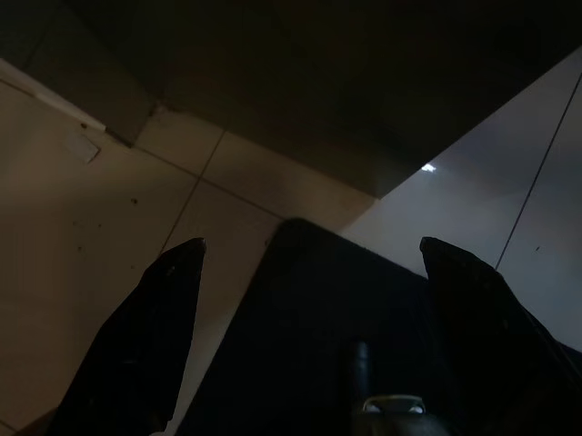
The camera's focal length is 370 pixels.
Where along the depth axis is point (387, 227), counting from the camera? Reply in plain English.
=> 708mm, roughly.
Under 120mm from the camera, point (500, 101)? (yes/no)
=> no
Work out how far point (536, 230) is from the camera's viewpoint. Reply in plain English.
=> Estimated at 687mm.
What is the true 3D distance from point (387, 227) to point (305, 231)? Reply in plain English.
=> ~161mm
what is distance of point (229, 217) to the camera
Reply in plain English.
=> Depth: 733mm.
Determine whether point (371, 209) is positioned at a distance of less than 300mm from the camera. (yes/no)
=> no
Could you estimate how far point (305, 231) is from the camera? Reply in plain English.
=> It's about 718mm away.
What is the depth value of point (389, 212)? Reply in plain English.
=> 710mm.
